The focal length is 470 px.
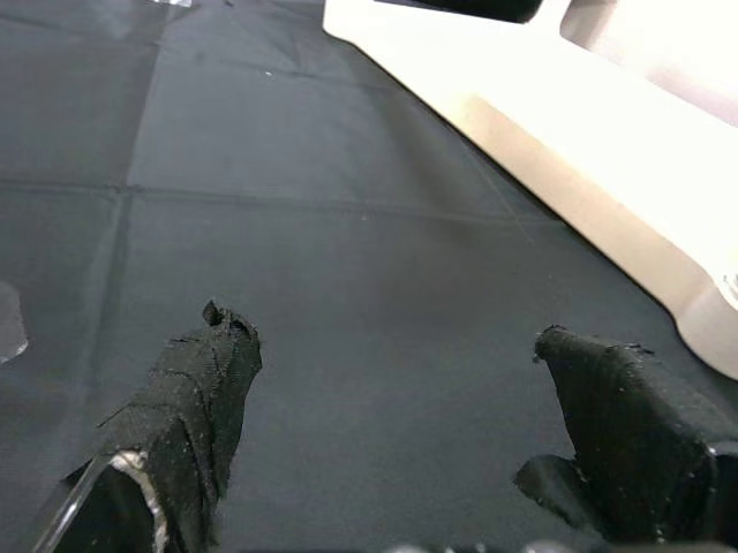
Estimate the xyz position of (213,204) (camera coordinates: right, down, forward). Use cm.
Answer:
(-7.8, -3.5, 23.2)

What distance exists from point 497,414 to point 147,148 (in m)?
0.220

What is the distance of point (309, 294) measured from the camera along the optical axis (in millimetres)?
204

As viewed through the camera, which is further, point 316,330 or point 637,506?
point 316,330

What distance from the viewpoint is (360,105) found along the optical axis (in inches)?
14.49

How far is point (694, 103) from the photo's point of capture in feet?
2.041

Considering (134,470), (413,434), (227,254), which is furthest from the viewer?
(227,254)

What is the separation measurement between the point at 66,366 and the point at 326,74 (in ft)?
1.059

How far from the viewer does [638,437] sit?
7.3cm

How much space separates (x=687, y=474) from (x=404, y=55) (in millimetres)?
417

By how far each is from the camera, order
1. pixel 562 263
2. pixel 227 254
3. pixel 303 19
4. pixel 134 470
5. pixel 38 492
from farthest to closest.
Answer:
1. pixel 303 19
2. pixel 562 263
3. pixel 227 254
4. pixel 38 492
5. pixel 134 470

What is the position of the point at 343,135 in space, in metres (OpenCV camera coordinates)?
(-0.021, -0.096, 0.323)

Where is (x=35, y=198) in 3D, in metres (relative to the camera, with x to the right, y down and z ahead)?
(-0.146, -0.033, 0.202)

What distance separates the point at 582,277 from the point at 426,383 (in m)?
0.137

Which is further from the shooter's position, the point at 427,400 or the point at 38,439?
the point at 427,400

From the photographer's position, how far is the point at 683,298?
0.860 ft

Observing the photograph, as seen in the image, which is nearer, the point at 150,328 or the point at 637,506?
the point at 637,506

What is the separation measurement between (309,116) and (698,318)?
0.269 meters

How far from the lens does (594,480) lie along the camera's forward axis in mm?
83

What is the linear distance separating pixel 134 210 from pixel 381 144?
0.564 feet

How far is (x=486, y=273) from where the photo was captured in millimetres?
249

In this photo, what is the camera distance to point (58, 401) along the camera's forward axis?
0.142 meters

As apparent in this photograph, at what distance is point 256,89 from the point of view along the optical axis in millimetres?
341
